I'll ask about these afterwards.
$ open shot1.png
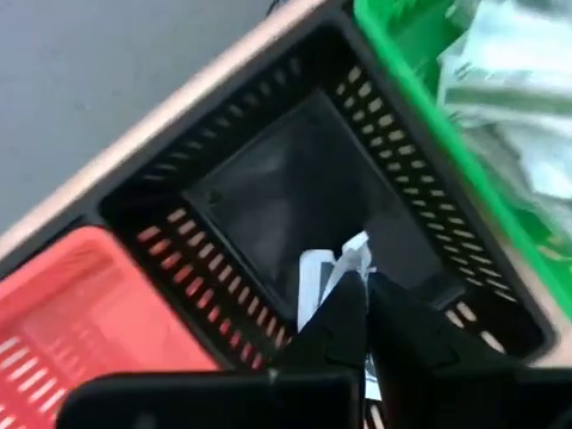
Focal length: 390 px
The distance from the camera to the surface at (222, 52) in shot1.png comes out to 18.3 cm.
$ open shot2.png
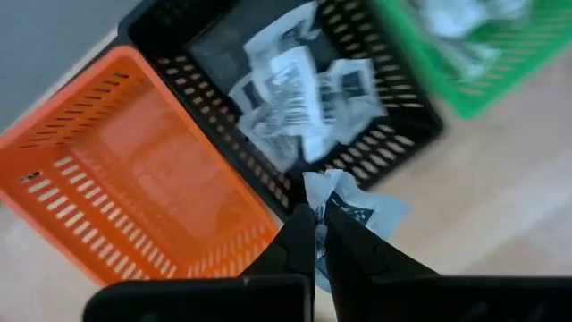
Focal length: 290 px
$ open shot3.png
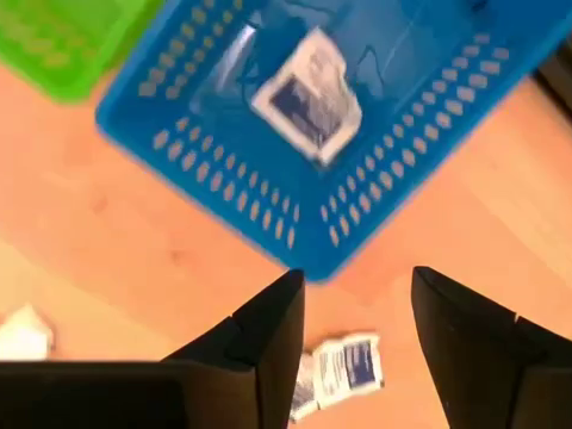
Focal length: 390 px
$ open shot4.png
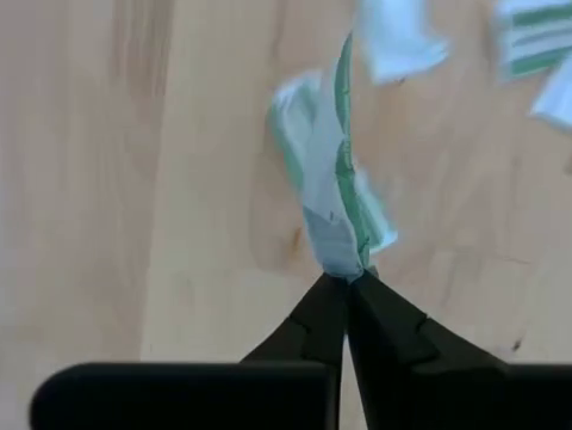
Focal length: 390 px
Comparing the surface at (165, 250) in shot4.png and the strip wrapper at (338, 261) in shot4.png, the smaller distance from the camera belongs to the strip wrapper at (338, 261) in shot4.png.
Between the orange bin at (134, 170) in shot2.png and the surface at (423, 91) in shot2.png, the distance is 20.0 cm.
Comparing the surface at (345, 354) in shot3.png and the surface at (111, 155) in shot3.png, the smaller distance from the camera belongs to the surface at (111, 155) in shot3.png.
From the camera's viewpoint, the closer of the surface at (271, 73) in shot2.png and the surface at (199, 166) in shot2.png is the surface at (271, 73) in shot2.png.
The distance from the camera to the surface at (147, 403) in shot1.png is 3.6 cm.
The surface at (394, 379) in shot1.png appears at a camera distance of 7.6 cm.
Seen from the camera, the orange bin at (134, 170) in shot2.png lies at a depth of 21.3 cm.
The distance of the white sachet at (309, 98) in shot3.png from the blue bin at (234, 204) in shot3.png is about 6.5 cm.
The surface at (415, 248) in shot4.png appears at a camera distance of 18.7 cm.
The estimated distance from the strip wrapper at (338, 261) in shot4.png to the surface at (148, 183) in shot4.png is 12.4 cm.
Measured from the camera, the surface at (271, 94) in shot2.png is 17.1 cm away.
